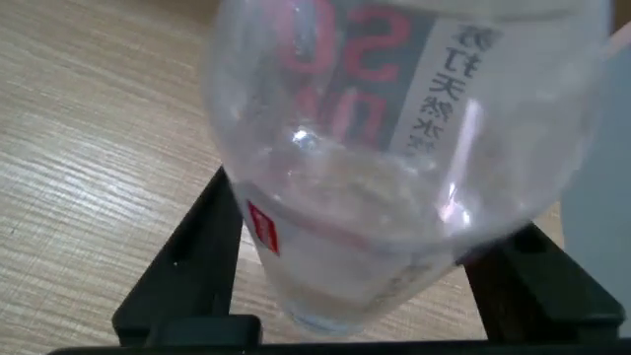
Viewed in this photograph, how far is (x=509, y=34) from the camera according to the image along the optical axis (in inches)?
10.33
